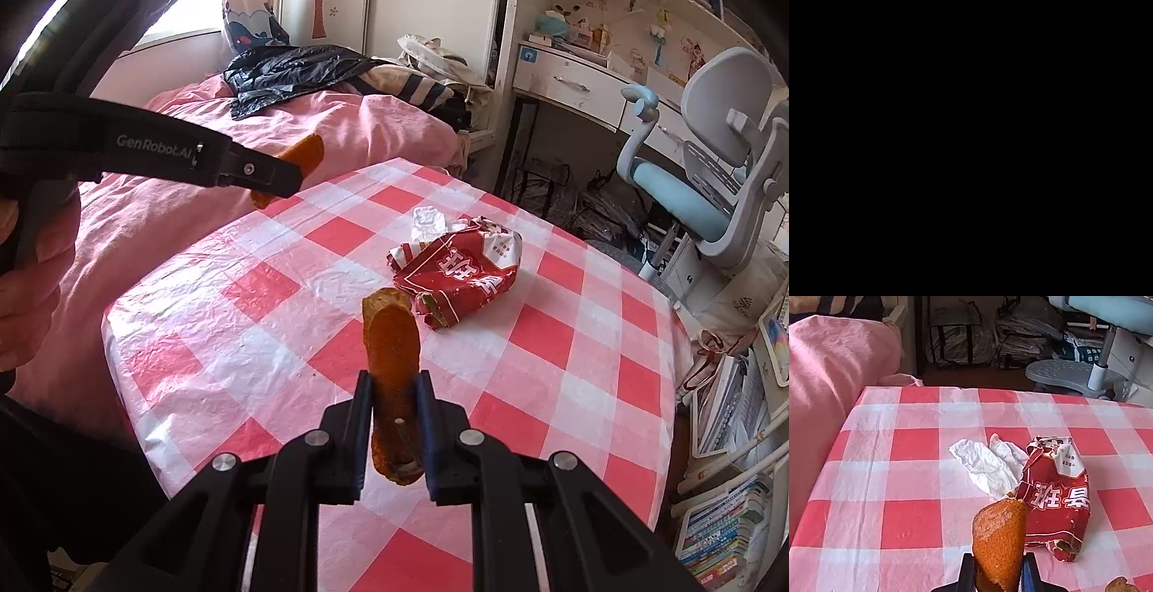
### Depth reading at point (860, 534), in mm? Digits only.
251

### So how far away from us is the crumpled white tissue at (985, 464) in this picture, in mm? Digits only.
312

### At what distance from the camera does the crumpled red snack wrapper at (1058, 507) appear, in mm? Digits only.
270

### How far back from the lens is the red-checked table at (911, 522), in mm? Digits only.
266

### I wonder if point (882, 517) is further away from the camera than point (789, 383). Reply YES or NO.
NO

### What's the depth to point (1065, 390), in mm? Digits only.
1040

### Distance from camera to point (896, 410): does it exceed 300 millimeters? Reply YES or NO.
YES

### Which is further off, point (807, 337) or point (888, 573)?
point (807, 337)

